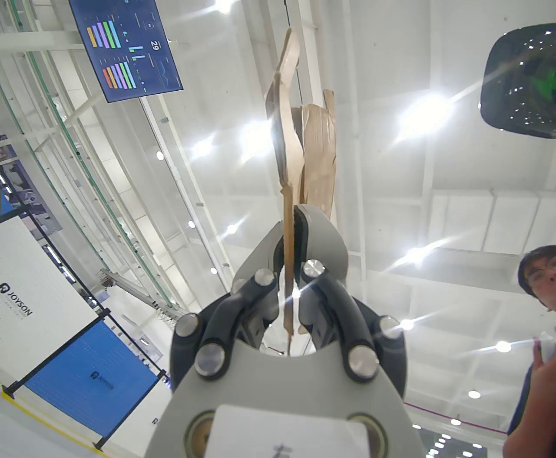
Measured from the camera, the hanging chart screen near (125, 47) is 7.1 feet away.
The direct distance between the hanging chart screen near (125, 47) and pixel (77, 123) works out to 9.3 feet.
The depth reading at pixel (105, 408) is 7.6 feet.
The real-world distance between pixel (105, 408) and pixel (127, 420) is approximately 1.4 feet.
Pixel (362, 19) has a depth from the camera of 8.2 feet.
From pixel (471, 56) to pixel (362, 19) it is 4.4 feet.
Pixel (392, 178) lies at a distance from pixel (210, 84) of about 10.9 feet.
